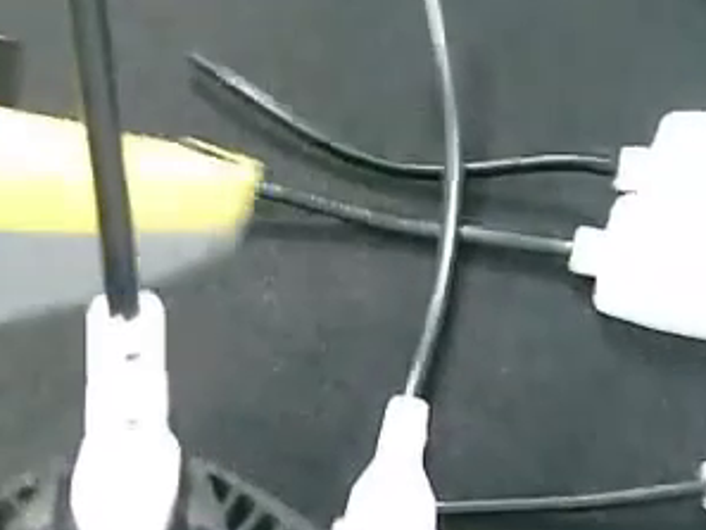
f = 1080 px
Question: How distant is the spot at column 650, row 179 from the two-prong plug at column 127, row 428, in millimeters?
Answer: 193 millimetres

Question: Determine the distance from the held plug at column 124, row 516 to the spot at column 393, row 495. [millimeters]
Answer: 123 millimetres

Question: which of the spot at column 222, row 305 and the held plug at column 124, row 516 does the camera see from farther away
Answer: The spot at column 222, row 305

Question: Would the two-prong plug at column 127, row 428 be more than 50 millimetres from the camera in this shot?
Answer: Yes

